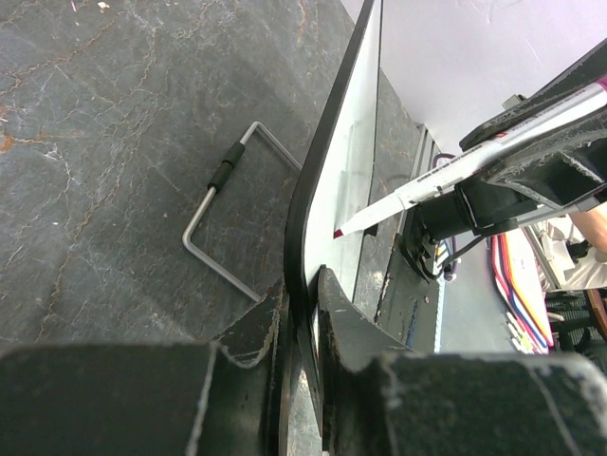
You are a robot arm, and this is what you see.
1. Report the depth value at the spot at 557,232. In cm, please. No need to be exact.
The depth is 140 centimetres.
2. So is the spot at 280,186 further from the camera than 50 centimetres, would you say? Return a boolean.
false
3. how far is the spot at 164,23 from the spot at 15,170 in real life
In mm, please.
Somewhere around 179 millimetres.
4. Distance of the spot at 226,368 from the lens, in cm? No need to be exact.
It's 4 centimetres away.
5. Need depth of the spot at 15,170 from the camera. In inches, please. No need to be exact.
7 inches, roughly.
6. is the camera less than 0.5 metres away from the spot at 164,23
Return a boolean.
true
